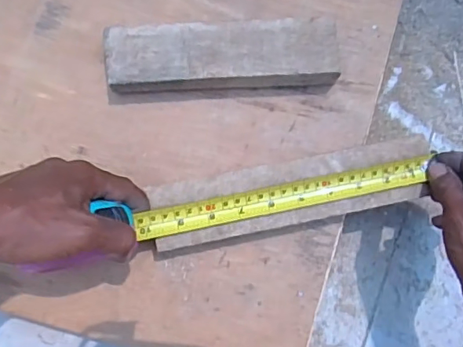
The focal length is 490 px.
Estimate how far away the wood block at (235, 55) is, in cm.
43.9
